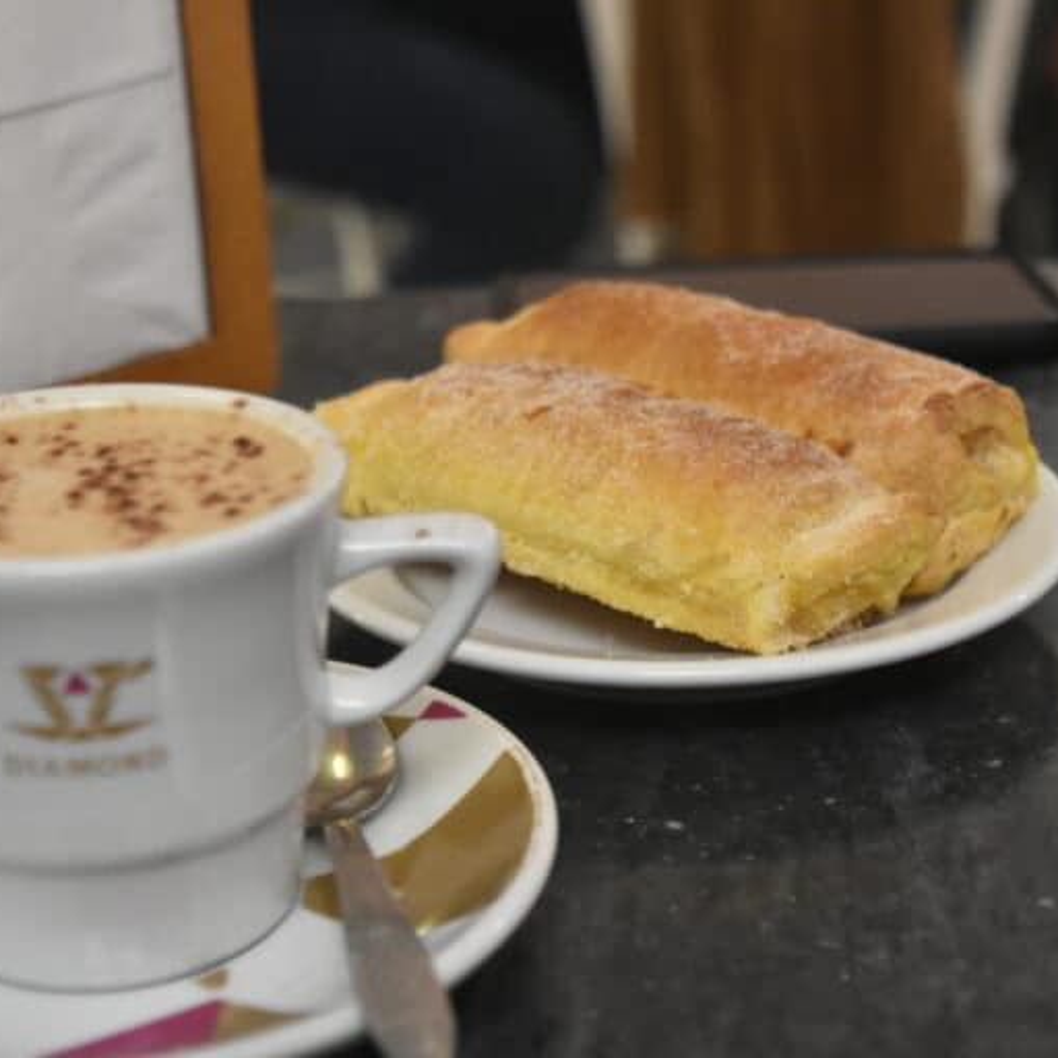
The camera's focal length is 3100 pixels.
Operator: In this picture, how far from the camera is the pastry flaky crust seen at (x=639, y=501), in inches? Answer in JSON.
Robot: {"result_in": 24.3}
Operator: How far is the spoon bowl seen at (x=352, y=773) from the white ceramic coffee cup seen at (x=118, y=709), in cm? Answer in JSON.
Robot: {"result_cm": 7.3}
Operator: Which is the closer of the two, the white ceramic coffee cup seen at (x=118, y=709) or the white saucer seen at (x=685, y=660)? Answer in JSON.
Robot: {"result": "white ceramic coffee cup"}
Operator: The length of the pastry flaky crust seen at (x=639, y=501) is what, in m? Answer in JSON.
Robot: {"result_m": 0.123}
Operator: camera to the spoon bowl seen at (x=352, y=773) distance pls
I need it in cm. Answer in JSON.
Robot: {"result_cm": 54.3}
